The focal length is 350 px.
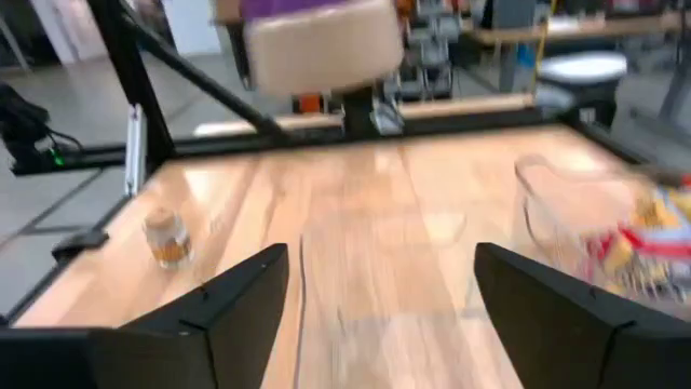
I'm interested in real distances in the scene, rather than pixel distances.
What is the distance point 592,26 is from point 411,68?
102.6 cm

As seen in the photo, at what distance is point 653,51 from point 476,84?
1.81 metres

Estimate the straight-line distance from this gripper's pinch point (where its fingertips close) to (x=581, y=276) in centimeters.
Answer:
23.8

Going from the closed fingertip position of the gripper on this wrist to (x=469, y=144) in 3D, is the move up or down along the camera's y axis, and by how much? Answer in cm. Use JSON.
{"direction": "up", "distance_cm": 10.7}

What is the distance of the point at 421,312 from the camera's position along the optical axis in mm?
309

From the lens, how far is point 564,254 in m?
0.29

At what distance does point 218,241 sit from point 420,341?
266 mm

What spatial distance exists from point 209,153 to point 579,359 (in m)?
0.66

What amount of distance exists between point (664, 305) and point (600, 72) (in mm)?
2054

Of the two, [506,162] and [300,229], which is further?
[506,162]

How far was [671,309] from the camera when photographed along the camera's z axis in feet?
0.73

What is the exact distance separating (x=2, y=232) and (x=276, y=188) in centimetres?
242.3

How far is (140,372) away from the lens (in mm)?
43

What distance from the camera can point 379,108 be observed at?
0.66m

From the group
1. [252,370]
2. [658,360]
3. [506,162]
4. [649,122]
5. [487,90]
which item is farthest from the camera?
[487,90]

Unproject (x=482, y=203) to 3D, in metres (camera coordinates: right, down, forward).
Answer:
(0.171, 0.010, 0.442)

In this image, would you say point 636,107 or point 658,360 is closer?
point 658,360

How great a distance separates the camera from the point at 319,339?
0.972 ft

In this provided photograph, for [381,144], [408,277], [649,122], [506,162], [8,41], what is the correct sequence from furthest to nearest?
[8,41]
[649,122]
[381,144]
[506,162]
[408,277]

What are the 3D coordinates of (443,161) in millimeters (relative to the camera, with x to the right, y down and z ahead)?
(151, -55, 550)

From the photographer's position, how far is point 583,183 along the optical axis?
46.1 centimetres

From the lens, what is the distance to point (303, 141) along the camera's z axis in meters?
0.63

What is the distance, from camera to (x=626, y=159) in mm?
490

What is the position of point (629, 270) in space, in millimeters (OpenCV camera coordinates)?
(197, 52, 241)

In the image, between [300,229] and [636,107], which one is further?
[636,107]

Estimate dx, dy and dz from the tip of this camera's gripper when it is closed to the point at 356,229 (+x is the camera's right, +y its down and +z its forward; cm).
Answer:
(0.1, 2.2, 31.4)

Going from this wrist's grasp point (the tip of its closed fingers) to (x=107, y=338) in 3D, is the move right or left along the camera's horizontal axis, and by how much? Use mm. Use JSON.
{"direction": "left", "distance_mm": 37}
